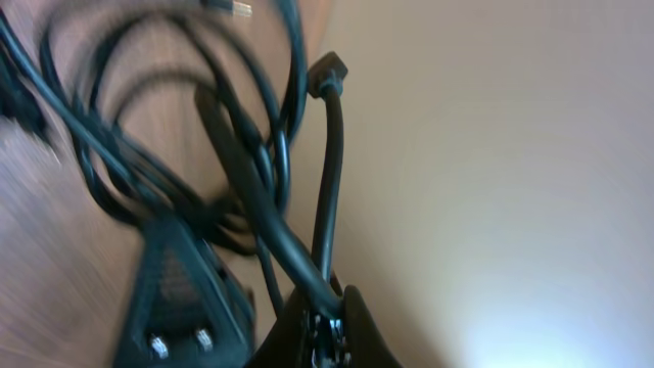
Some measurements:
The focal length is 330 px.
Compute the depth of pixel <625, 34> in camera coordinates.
Roughly 28.1 centimeters.
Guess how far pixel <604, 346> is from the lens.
Roughly 46.8 centimeters.
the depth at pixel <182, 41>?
Roughly 30.8 centimeters.
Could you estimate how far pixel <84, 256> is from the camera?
Roughly 40.2 centimeters.
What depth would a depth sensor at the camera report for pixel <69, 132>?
Roughly 28.0 centimeters.
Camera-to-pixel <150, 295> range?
Roughly 15.7 centimeters.
